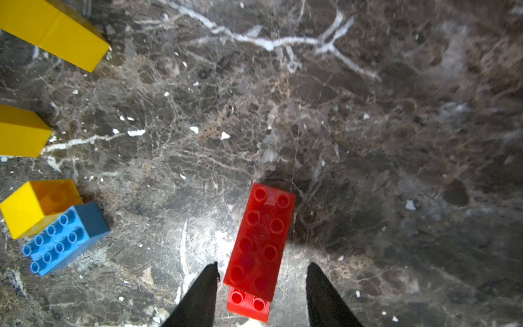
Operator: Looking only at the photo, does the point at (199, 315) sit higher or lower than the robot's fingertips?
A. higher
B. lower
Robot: B
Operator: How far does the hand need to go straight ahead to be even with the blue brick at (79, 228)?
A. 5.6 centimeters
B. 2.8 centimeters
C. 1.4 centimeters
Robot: A
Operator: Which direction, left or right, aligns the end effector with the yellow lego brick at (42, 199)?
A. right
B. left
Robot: B
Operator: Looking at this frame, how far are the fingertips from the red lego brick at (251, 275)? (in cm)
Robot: 0.9 centimeters
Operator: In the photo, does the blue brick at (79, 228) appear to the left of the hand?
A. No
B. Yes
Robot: B
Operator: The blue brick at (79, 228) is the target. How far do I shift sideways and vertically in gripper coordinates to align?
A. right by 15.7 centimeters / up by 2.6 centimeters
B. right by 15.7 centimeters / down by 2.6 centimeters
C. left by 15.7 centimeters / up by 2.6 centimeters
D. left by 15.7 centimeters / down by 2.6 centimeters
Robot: D
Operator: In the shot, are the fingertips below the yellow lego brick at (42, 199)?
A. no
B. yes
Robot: B
